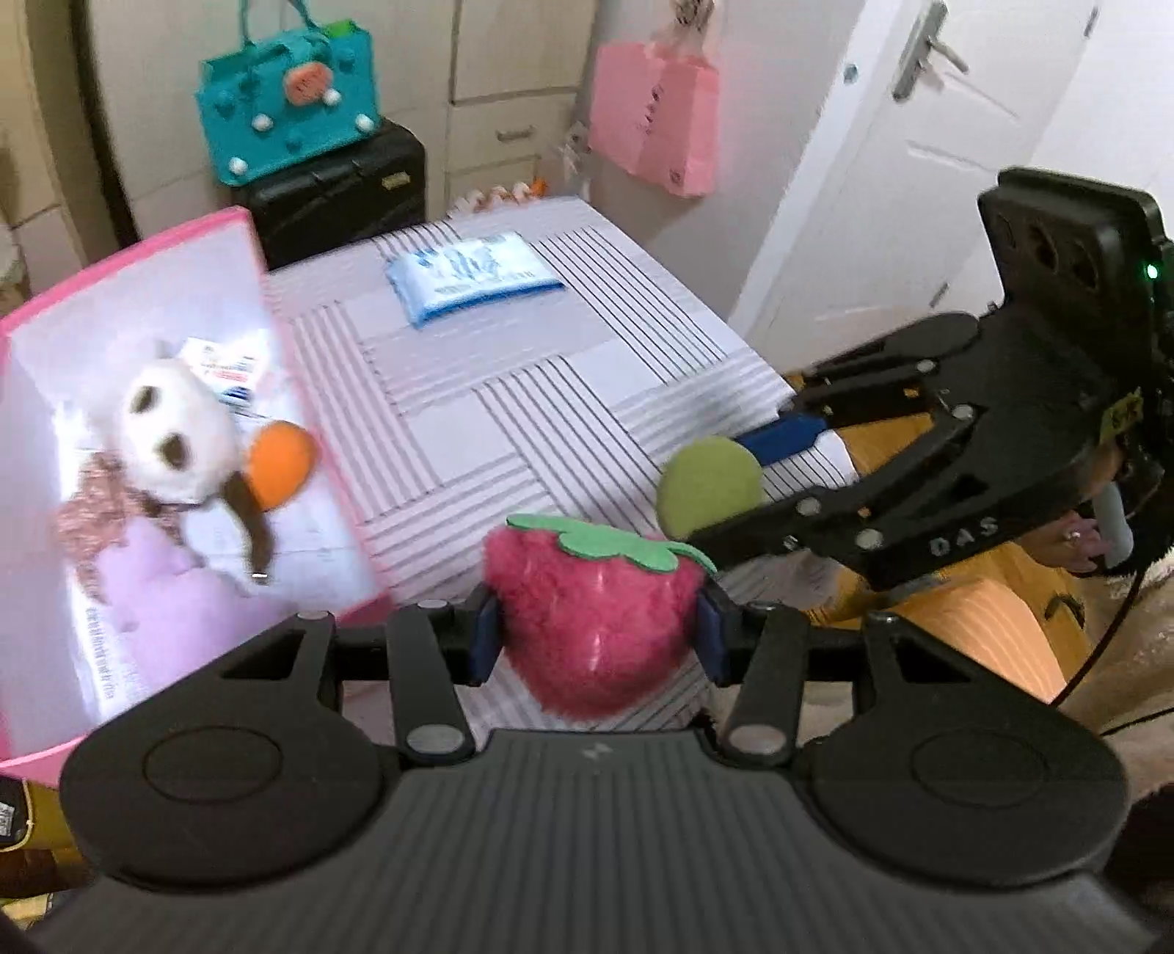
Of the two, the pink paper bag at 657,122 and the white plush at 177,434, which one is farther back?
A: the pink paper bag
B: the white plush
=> A
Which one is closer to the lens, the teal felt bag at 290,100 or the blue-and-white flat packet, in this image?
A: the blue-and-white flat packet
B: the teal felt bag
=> A
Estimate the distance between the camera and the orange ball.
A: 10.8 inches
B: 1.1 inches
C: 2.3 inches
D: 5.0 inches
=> A
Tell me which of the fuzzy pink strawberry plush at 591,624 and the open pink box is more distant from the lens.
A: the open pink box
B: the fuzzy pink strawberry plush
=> A
